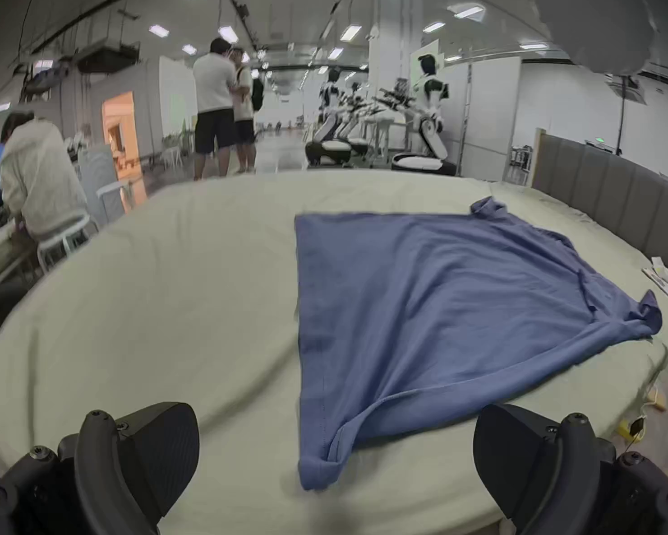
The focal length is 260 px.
Relative to the camera, point [407, 164] sits at a depth of 2.61 m.
Point [260, 357] lies at a distance from point [489, 134] of about 3.60 m.
The z-distance from the camera to point [211, 109] is 2.15 m.
The camera is separated from point [260, 357] by 0.23 m.
